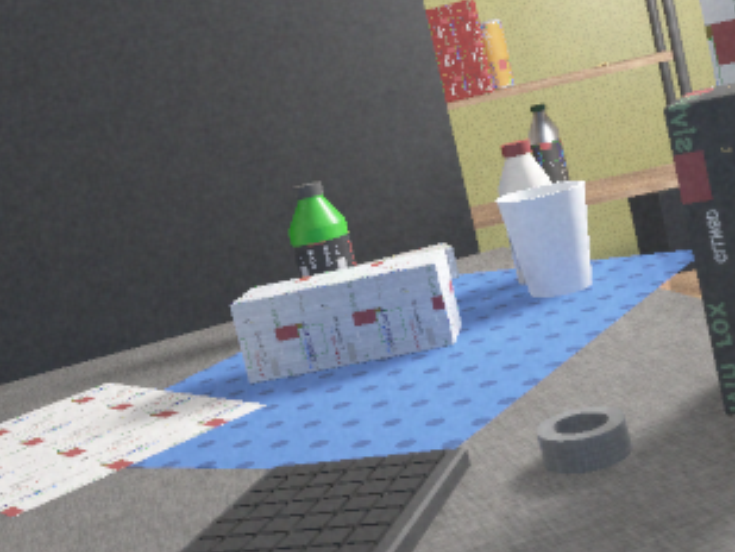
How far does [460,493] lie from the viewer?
59.6 cm

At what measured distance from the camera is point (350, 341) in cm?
93.4

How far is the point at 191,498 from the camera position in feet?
2.300

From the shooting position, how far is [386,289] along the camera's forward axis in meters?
0.919

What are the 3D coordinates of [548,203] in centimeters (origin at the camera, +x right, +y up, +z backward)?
(16.7, 6.7, -97.7)

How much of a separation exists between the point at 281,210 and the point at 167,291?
0.596 ft

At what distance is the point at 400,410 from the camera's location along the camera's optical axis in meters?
0.773

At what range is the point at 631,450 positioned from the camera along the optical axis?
0.593 metres

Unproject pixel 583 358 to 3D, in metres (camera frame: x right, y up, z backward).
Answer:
(0.160, -0.061, -0.789)

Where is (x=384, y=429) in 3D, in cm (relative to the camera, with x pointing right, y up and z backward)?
(1.2, -10.4, -74.0)

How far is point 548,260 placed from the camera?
995 millimetres

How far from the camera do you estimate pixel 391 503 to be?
1.842ft

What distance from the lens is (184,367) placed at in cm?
109.9
